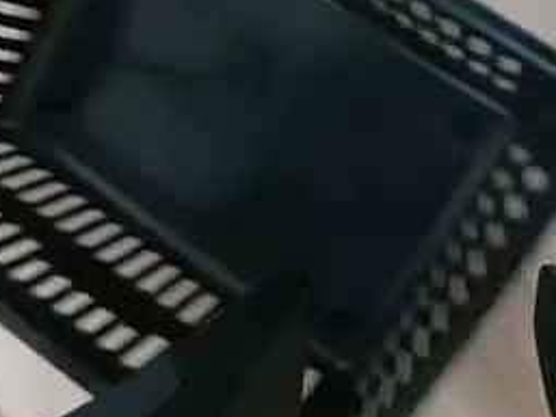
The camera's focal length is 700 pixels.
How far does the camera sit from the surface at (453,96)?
6.9 inches
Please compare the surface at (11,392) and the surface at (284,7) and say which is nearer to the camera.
the surface at (284,7)
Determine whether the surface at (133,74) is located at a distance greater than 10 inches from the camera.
no
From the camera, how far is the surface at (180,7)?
7.8 inches
